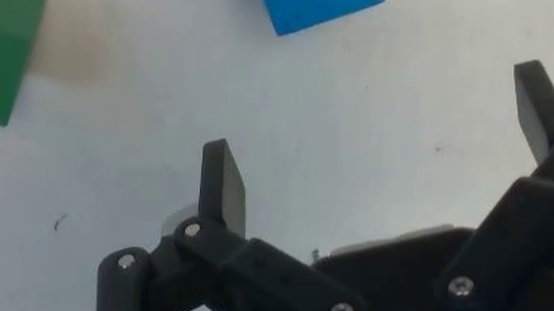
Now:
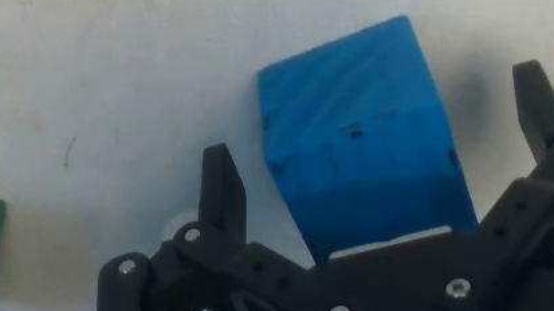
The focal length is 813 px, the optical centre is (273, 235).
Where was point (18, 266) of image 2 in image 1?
[53, 44]
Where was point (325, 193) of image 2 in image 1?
out of view
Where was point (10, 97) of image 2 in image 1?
out of view
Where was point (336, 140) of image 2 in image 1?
out of view
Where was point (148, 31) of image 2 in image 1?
out of view
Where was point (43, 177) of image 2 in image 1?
out of view
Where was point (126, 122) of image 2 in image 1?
out of view
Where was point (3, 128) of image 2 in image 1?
out of view
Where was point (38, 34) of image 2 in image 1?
out of view
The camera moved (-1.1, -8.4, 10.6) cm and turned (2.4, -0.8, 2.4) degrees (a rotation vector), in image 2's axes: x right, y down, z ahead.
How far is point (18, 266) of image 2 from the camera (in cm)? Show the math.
In image 1: (53, 44)
Lens distortion: small
With the camera's turn undone = (53, 44) rotated by (-2.4, 0.8, -2.4) degrees = (60, 89)
Shift in y = 89 - 266 = -177 px
Pixels from centre = 89 - 235 = -146 px
Depth = (focal length · move down - pixels from centre · move ahead) / shift = (813 · (-8.4) - (-146) · 10.6) / (-177) = (-6829.2 - (-1547.6)) / (-177) = -5281.6 / (-177) = 29.8 cm
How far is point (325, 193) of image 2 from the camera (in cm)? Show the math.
In image 1: out of view, so can't triangulate
Estimated depth ≈ 22.5 cm
